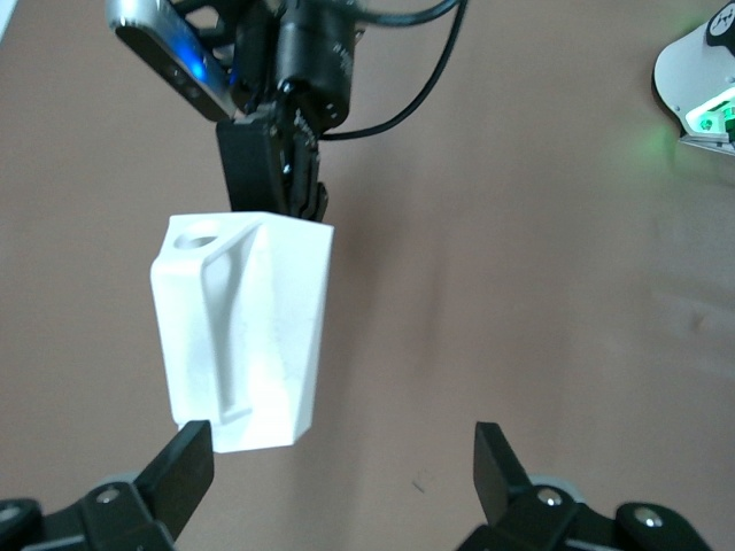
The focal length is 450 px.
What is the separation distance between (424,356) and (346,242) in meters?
0.184

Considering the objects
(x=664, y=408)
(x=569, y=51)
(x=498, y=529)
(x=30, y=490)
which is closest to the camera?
(x=498, y=529)

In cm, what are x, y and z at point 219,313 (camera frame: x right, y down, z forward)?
(-5.5, 1.2, 16.3)

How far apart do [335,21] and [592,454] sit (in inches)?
23.61

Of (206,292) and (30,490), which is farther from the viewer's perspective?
(30,490)

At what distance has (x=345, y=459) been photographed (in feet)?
1.831

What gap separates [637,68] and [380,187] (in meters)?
0.457

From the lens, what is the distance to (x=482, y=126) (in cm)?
65.0

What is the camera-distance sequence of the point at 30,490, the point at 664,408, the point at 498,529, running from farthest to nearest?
the point at 664,408 > the point at 30,490 > the point at 498,529

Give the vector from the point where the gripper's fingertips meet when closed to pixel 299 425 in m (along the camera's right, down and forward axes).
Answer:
(-0.018, -0.005, 0.012)

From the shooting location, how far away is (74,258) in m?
0.569

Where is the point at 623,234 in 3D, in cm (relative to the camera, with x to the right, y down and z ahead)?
(36.4, -6.6, 64.0)

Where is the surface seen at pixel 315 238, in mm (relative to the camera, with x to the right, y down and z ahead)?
(-23, -17, 180)

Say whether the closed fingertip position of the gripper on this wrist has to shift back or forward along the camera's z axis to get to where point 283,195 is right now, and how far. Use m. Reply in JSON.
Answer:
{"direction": "forward", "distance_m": 0.032}

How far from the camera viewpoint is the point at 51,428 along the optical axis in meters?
0.534

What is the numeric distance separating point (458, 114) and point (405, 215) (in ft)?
0.579

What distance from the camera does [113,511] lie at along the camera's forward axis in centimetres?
9.9

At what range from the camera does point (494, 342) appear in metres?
0.598

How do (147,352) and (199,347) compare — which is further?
(147,352)

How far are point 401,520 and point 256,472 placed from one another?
0.190m

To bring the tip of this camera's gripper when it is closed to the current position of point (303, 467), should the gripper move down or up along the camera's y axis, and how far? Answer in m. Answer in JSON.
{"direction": "down", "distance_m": 0.171}

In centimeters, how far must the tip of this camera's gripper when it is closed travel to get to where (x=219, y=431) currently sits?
4.7

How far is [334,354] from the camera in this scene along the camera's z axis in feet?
1.896

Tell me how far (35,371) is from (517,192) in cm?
67.4

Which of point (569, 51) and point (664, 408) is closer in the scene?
point (664, 408)

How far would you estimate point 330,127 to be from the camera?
0.776ft

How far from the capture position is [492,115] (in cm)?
65.5
